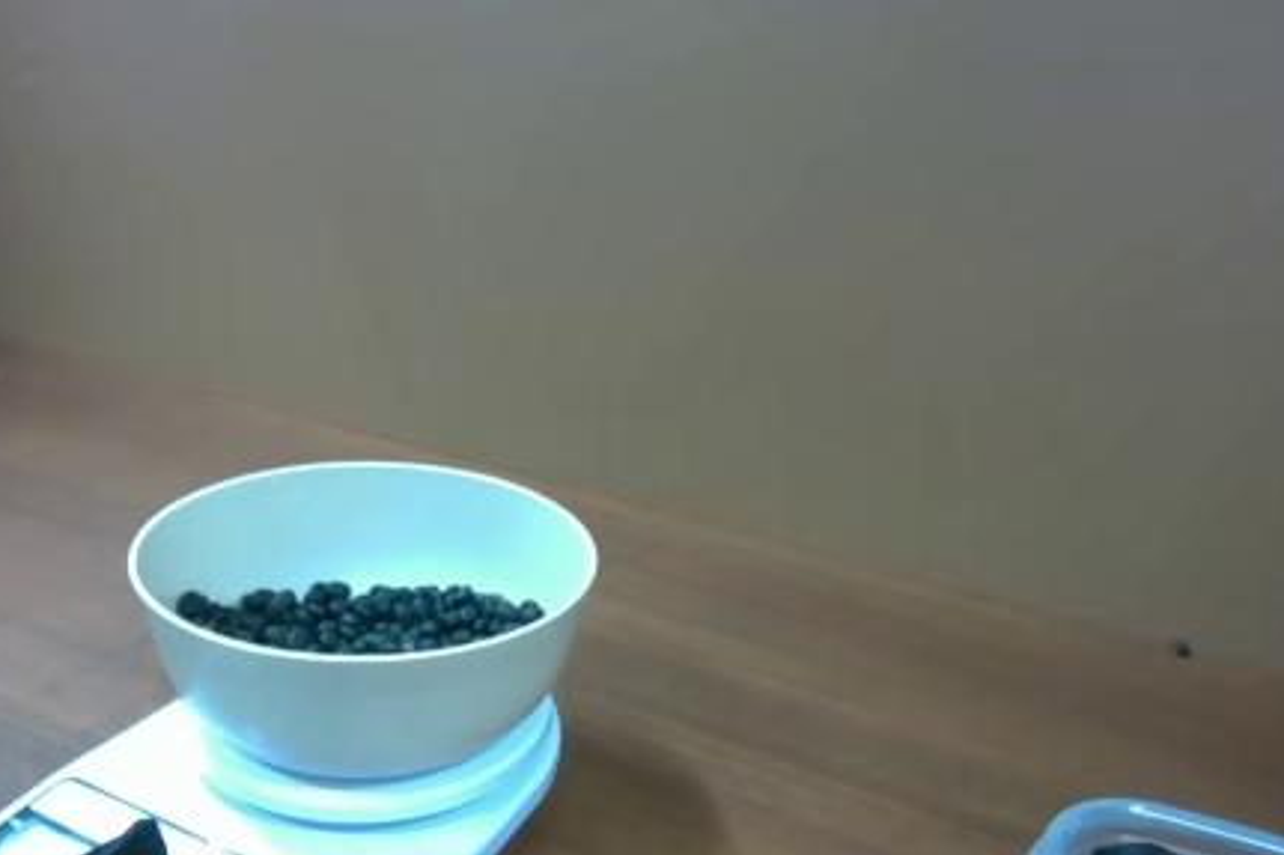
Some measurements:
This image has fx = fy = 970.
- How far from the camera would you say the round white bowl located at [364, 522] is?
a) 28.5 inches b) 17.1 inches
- b)
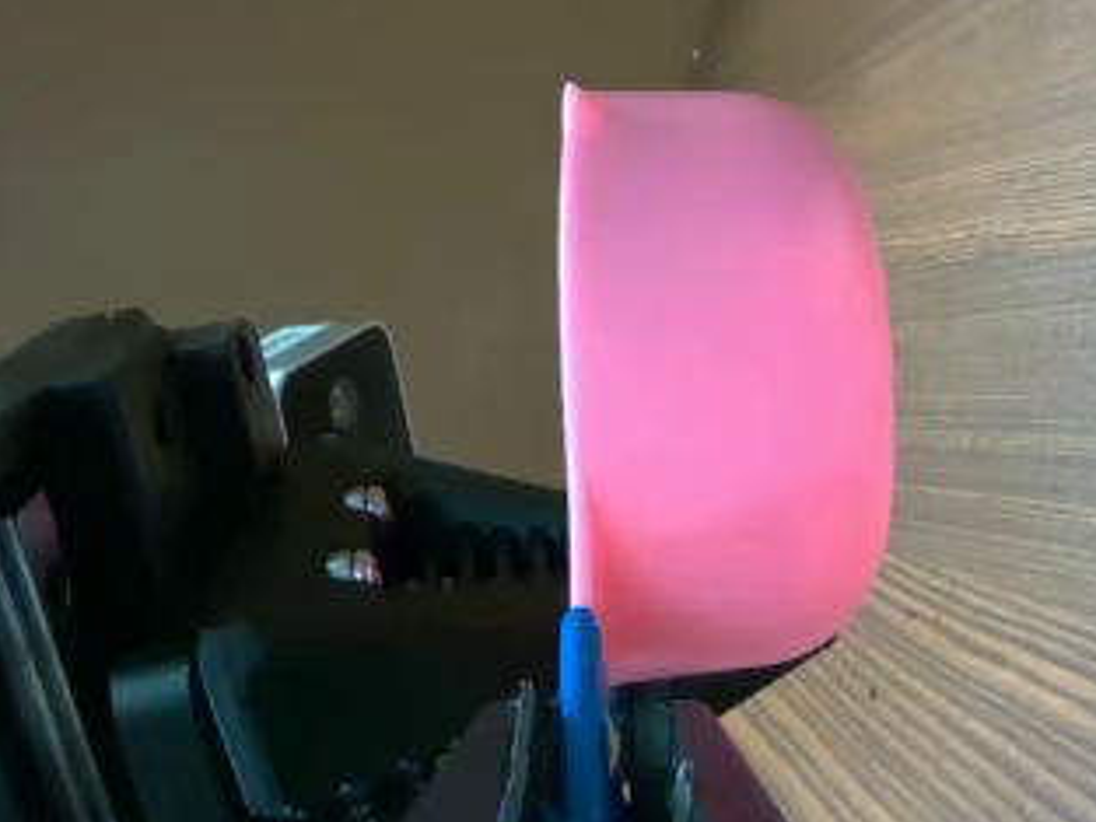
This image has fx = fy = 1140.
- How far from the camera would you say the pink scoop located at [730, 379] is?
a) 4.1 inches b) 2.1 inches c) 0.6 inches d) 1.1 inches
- a)
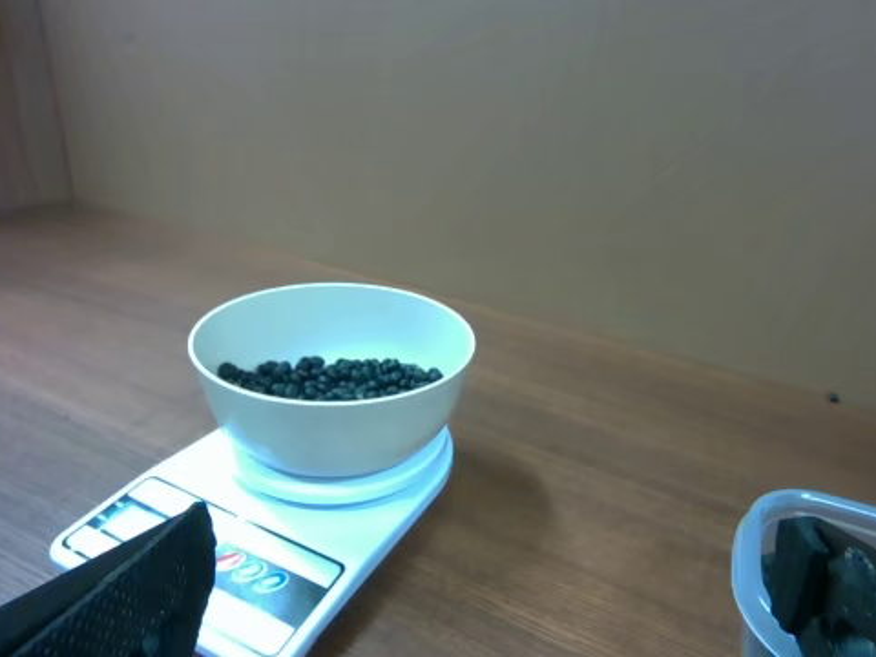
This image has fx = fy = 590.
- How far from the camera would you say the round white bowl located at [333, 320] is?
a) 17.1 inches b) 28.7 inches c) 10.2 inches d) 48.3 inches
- a)
